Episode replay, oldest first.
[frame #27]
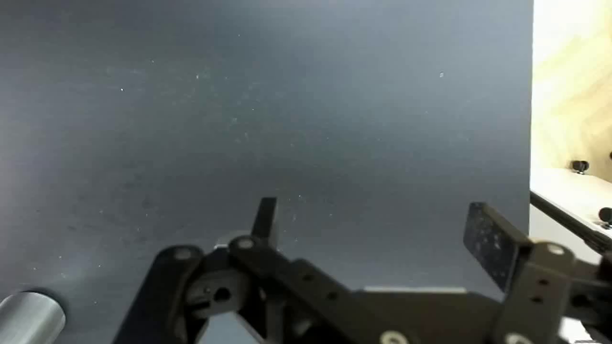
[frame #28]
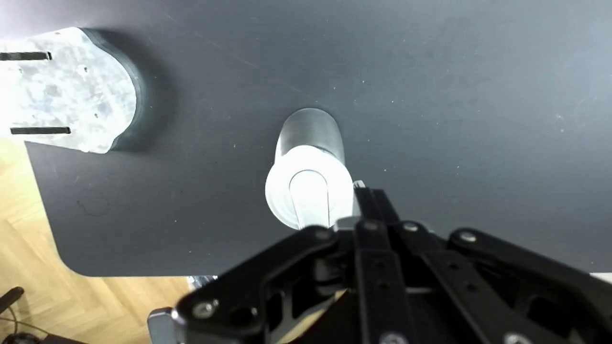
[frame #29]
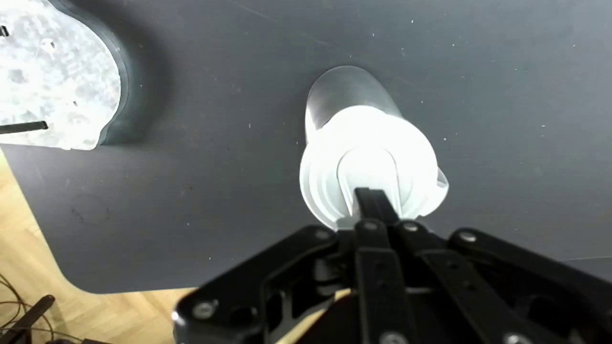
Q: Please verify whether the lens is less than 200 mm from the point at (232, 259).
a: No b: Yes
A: a
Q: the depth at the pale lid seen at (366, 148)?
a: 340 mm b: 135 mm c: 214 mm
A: c
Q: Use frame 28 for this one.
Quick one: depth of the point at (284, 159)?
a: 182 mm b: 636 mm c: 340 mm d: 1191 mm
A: c
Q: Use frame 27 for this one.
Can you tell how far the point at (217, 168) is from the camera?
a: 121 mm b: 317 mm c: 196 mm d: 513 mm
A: d
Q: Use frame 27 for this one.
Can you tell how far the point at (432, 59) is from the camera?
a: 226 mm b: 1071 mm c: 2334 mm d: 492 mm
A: d
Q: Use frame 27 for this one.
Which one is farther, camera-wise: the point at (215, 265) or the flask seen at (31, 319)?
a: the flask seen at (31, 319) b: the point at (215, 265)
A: a
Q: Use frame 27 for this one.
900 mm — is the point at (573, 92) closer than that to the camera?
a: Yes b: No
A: b
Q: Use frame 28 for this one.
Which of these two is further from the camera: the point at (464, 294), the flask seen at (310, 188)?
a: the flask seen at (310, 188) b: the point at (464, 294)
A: a
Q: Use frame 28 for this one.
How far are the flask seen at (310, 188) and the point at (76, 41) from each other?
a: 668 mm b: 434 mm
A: b
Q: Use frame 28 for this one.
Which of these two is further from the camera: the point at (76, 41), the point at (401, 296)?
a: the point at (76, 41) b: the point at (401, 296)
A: a
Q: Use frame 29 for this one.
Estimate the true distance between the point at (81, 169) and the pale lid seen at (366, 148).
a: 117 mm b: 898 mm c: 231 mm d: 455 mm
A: d
